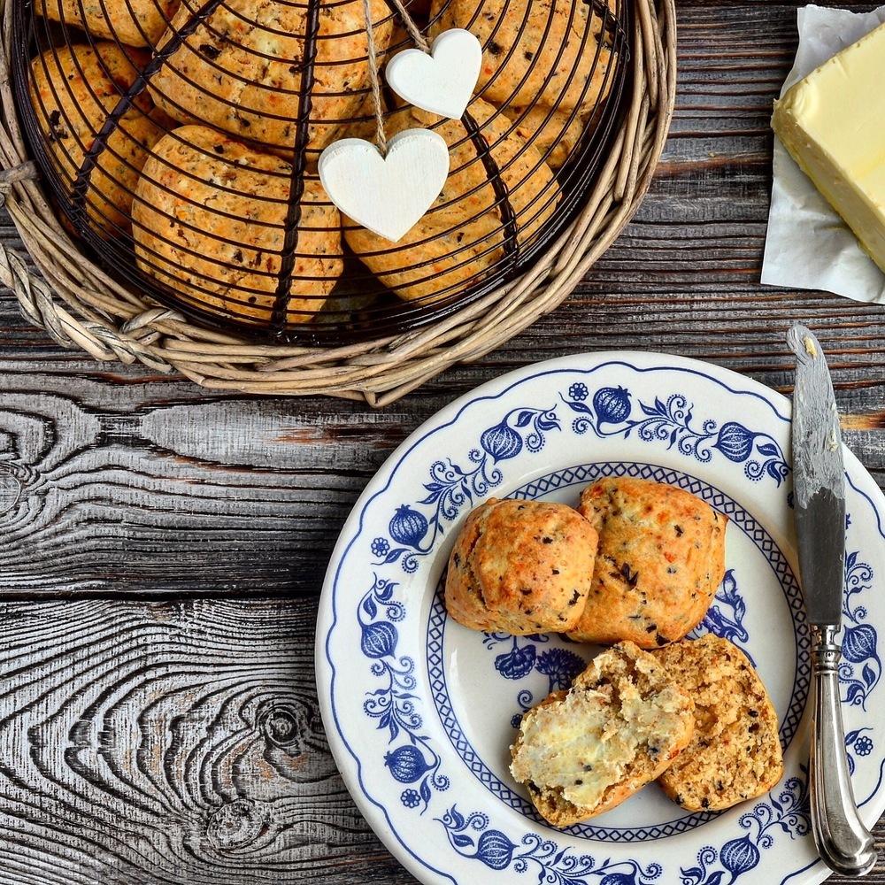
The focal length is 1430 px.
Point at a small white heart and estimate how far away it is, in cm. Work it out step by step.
Position in the image: (386, 179)
Opposite edges: (326, 189), (448, 169)
Apparent span = √((448 - 326)² + (189 - 169)²) = 124 px
Real span ≈ 3.9 cm
Depth = focal length × real span / apparent span = 1430 × 3.9 / 124 = 45.0 cm
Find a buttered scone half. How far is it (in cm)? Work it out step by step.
Position in the image: (602, 736)
Opposite edges: (531, 798), (671, 676)
Apparent span = √((671 - 531)² + (798 - 676)²) = 186 px
Real span ≈ 6.8 cm
Depth = focal length × real span / apparent span = 1430 × 6.8 / 186 = 52.3 cm
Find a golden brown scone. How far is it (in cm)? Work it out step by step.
Position in the image: (461, 209)
Opposite edges: (394, 290), (521, 138)
Apparent span = √((521 - 394)² + (290 - 138)²) = 198 px
Real span ≈ 7.0 cm
Depth = focal length × real span / apparent span = 1430 × 7.0 / 198 = 50.6 cm
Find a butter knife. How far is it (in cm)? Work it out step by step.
Position in the image: (822, 603)
Opposite edges: (804, 328), (844, 873)
Apparent span = √((844 - 804)² + (873 - 328)²) = 546 px
Real span ≈ 20.4 cm
Depth = focal length × real span / apparent span = 1430 × 20.4 / 546 = 53.4 cm
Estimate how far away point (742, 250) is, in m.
0.579
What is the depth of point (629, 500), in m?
0.524
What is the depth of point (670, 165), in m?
0.582
